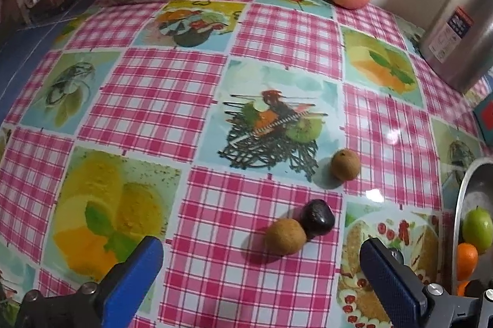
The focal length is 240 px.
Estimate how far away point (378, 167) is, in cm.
19.4
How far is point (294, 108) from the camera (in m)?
0.206
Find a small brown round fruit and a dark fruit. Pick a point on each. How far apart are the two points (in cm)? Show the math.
Small brown round fruit: pixel (284, 238), depth ≈ 14.3 cm
Dark fruit: pixel (316, 219), depth ≈ 14.9 cm
Difference in the image plane ≈ 2.4 cm
Depth difference = 14.9 - 14.3 = 0.6 cm
Distance = √(difference in the image plane² + depth difference²) = √(2.4² + 0.6²) = 2.5 cm
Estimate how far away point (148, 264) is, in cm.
9.1
